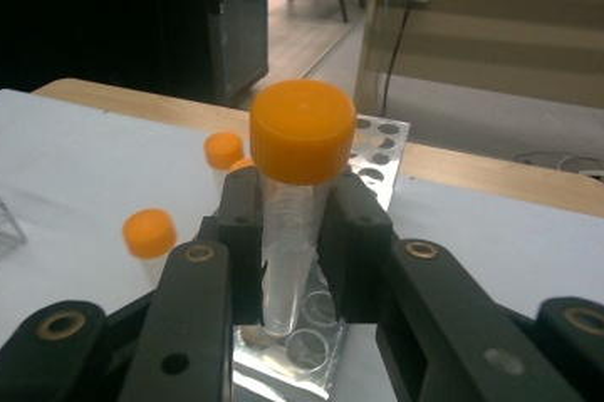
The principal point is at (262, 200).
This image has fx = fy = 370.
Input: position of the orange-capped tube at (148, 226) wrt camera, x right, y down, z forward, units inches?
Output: (-1.9, 0.4, 6.0)
